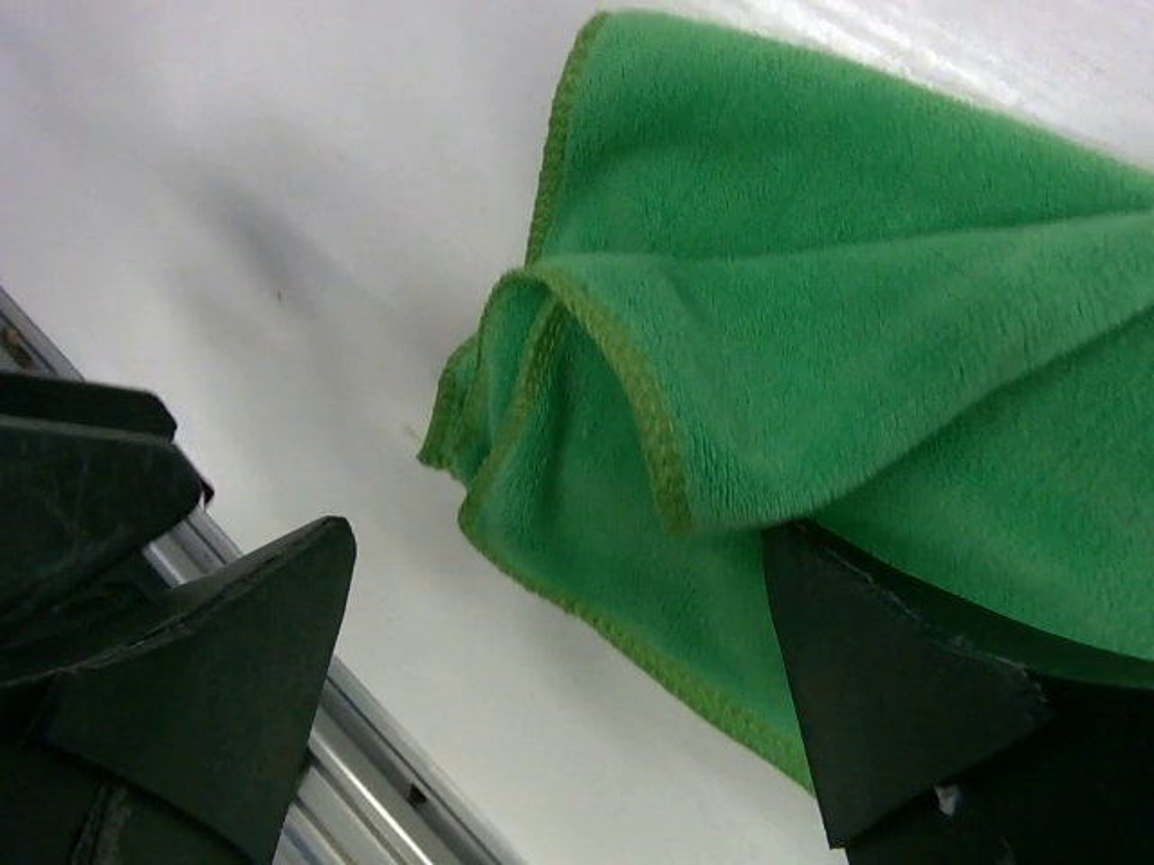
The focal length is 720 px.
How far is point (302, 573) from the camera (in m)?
0.12
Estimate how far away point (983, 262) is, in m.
0.12
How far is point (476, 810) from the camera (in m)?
0.25
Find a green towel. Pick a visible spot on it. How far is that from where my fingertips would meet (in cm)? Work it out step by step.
Where the fingertips would meet: at (555, 530), depth ≈ 14.9 cm
Green towel: at (819, 289), depth ≈ 12.7 cm
Ahead = object depth − fingertip depth = 12.7 − 14.9 = -2.2 cm
Right of the fingertips ≈ 4.8 cm
Down from the fingertips ≈ -4.6 cm
Total distance = √(ahead² + right² + down²) = √((-2.2)² + 4.8² + (-4.6)²) = 7.0 cm
